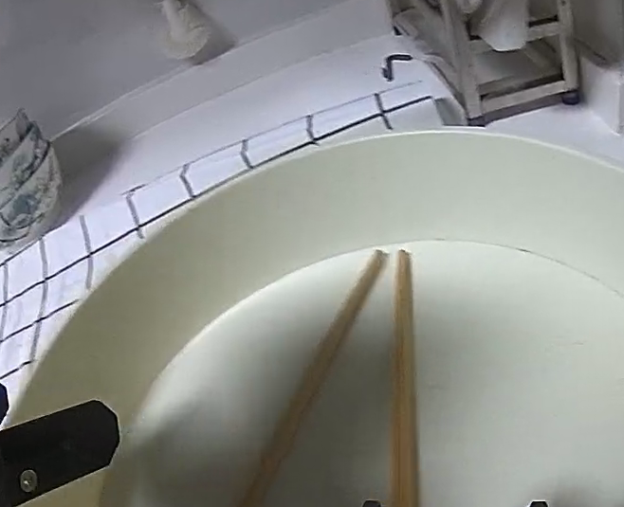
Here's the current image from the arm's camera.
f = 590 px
Pixel x=598, y=346 or pixel x=242, y=48: which one is farther away from the camera? Tell me briefly.
Farther: pixel x=242, y=48
Order pixel x=163, y=432 and the straighter chopstick seen at x=404, y=502 by distance to the camera: which is closest? Tell me briefly.
The straighter chopstick seen at x=404, y=502 is nearer the lens.
In this photo, does pixel x=109, y=247 lie less than 0.25 meters from the point the shot was taken from? Return a boolean.
False
How far away does pixel x=549, y=298 sit from the point where this was shot? Tell me briefly.
Its depth is about 0.223 meters.
How far from pixel x=549, y=298 is the straighter chopstick seen at x=404, y=502? Tell me briefly.
Roughly 0.103 meters in a straight line.
how far away is pixel x=35, y=130 from the camera in this shot
Tell me briefly.
Looks like 0.479 meters.
what depth is pixel x=331, y=452 at
Tell me briefly.
It's 0.211 meters away.
